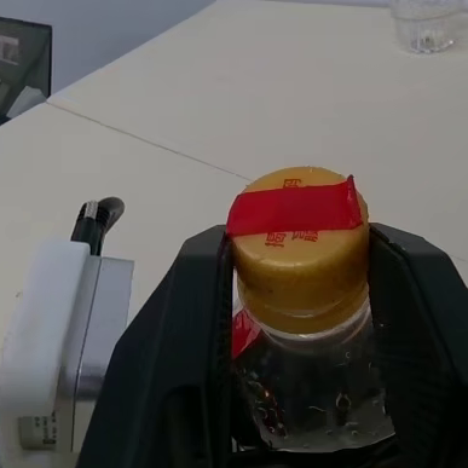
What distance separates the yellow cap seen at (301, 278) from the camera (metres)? 0.084 metres or so.
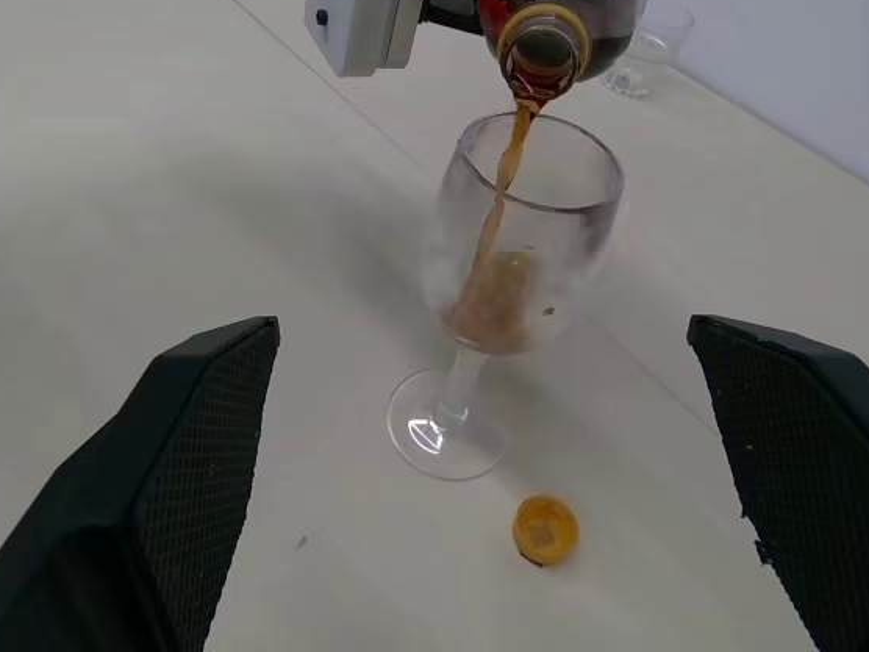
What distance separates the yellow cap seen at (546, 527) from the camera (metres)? 0.288 metres or so.
